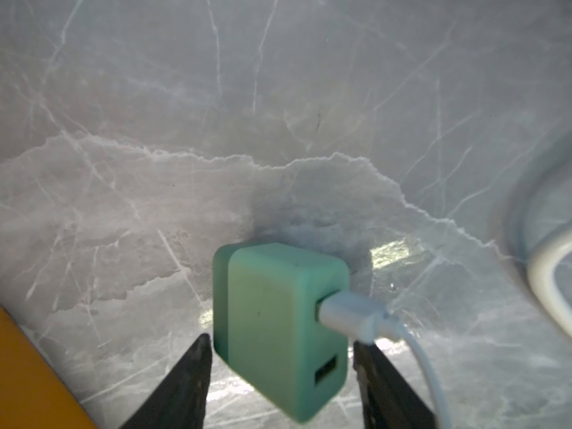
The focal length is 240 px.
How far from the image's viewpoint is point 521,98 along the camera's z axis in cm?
9.5

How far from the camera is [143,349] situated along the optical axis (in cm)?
12.5

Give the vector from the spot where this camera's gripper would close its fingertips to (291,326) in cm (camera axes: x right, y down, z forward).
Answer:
(0.2, -1.7, -2.3)

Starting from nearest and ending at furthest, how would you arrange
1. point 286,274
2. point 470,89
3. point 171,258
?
point 286,274
point 470,89
point 171,258

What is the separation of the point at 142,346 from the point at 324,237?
0.11 m

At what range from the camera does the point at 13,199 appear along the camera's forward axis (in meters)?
0.12

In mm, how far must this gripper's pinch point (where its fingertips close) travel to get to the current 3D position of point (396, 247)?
61

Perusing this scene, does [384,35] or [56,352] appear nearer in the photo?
[384,35]

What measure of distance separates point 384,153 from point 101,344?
16.7 cm

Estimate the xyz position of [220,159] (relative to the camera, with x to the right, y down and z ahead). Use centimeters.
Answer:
(-3.0, -2.4, 11.0)

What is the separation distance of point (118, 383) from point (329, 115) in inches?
6.57

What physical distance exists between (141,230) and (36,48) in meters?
0.10

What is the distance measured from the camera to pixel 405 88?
0.325 ft

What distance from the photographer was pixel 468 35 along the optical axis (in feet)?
0.31

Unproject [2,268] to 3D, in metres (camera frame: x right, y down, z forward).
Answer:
(-0.154, 0.027, 0.129)

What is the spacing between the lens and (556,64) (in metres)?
0.09

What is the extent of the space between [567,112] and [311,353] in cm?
13.0

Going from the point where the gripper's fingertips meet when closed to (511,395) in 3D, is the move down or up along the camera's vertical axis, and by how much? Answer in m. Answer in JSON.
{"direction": "down", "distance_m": 0.025}

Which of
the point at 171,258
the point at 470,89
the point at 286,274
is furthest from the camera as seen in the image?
the point at 171,258

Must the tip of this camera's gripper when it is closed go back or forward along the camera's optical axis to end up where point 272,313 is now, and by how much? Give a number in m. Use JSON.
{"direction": "back", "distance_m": 0.019}

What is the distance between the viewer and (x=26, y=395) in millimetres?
117

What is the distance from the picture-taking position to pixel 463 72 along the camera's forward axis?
96 millimetres

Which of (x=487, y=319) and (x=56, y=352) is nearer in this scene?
(x=487, y=319)

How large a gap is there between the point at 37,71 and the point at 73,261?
3.53 inches

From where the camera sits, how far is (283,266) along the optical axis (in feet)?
0.25

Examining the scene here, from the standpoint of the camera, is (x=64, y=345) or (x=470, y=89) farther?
(x=64, y=345)

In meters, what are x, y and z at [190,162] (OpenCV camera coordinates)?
(-0.045, -0.023, 0.112)
